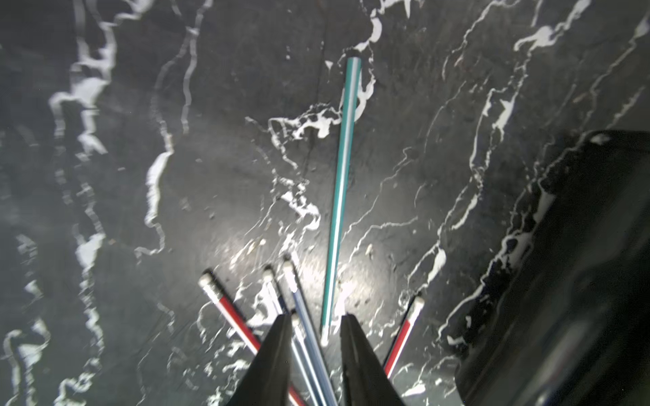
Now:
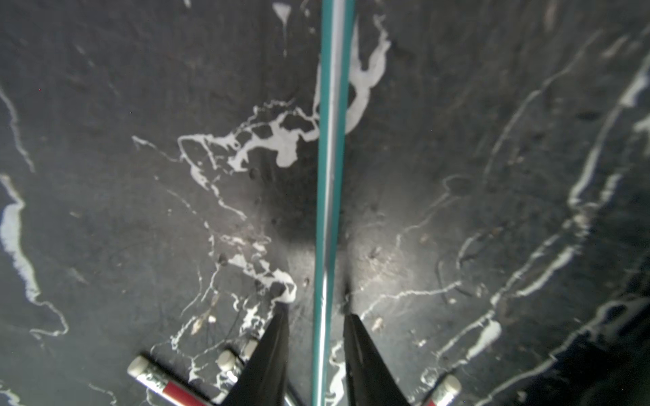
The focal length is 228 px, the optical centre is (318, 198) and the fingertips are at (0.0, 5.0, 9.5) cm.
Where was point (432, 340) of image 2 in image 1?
[404, 265]
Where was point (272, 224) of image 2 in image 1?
[311, 171]
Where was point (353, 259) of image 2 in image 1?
[355, 198]
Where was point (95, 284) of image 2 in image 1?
[195, 211]
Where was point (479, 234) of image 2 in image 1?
[425, 183]
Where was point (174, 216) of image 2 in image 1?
[256, 164]
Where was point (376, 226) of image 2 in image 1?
[368, 176]
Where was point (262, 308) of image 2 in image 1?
[297, 233]
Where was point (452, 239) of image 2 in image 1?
[410, 186]
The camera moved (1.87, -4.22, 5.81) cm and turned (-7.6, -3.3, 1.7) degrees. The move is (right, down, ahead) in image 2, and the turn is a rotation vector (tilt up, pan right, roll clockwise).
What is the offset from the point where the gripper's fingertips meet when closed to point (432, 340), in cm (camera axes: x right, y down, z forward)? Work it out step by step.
In image 1: (404, 265)
Lens distortion: small
Without the rotation = (404, 265) rotated by (7.6, 3.3, -1.7) degrees = (418, 232)
Shift in y = 232 - 340 = -108 px
Pixels from centre = 232 - 198 = 34 px
Depth = (focal length * move down - pixels from centre * move ahead) / shift = (228 * (-4.22) - 34 * 5.81) / (-108) = (-962.16 - 197.54) / (-108) = -1159.7 / (-108) = 10.7 cm
Right of the camera ≈ 5.4 cm
Down from the camera ≈ 6.3 cm
Offset = (right, down, depth) - fingertips = (5.4, 6.3, 10.7) - (0.0, 5.0, 9.5) = (5.4, 1.3, 1.2) cm
Would the fingertips close on that exact spot? no
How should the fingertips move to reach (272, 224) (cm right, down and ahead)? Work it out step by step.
In image 1: (311, 171)
Lens distortion: small
Without the rotation = (311, 171) rotated by (7.6, 3.3, -1.7) degrees = (323, 140)
Shift in y = 140 - 224 = -84 px
Pixels from centre = 140 - 198 = -58 px
Depth = (focal length * move down - pixels from centre * move ahead) / shift = (228 * (-4.22) - (-58) * 5.81) / (-84) = (-962.16 - (-336.98)) / (-84) = -625.18 / (-84) = 7.4 cm
Right of the camera = (x - centre x) * depth / focal length = (272 - 318) * 7.4 / 228 = -1.5 cm
Down from the camera = (y - centre y) * depth / focal length = (224 - 198) * 7.4 / 228 = 0.8 cm
Offset = (right, down, depth) - fingertips = (-1.5, 0.8, 7.4) - (0.0, 5.0, 9.5) = (-1.5, -4.2, -2.1) cm
Would the fingertips close on that exact spot? no
